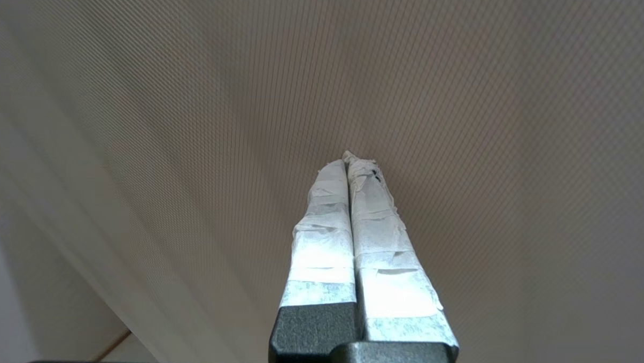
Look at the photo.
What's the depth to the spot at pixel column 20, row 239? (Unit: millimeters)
924 millimeters.
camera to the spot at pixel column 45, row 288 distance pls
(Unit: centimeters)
99.3 centimeters.
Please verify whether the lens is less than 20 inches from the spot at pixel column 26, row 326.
No.
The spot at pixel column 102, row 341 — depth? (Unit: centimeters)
112.6 centimeters.
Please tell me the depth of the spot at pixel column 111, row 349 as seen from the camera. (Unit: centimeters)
114.8 centimeters.
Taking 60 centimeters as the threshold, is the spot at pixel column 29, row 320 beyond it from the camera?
Yes.
